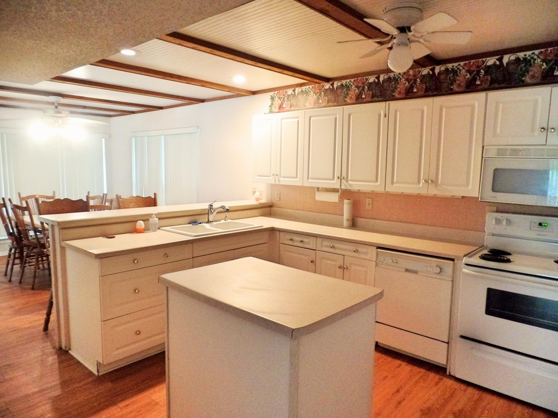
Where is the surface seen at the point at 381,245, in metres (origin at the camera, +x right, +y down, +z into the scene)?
(0.80, 0.29, 2.86)

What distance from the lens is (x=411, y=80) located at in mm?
3113

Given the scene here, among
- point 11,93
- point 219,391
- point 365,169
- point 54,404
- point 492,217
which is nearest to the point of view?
point 219,391

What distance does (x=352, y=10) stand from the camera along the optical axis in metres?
2.08

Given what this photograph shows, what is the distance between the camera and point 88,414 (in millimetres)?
2146

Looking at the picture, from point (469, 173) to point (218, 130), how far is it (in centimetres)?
317

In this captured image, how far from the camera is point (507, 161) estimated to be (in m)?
2.49

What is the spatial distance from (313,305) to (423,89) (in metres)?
2.39

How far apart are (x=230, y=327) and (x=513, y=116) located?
2300 millimetres

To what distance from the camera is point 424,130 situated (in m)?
2.86

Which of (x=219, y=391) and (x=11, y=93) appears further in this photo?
(x=11, y=93)

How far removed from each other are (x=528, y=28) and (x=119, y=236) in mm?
3197

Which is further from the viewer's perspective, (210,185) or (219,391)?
(210,185)

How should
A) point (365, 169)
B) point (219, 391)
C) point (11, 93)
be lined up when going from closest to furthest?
point (219, 391) < point (365, 169) < point (11, 93)

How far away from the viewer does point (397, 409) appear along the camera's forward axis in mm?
2246

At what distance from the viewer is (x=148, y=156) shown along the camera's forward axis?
19.6 ft

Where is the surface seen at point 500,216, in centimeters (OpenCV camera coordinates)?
(163, 6, 269)

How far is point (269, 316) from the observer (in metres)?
1.31

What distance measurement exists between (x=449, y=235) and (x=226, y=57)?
7.62 feet

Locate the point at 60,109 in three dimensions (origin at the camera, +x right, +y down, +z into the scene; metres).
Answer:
(-3.41, -1.56, 5.72)

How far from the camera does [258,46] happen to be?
9.04 ft

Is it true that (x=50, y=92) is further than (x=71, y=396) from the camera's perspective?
Yes

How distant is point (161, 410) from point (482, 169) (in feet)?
8.72
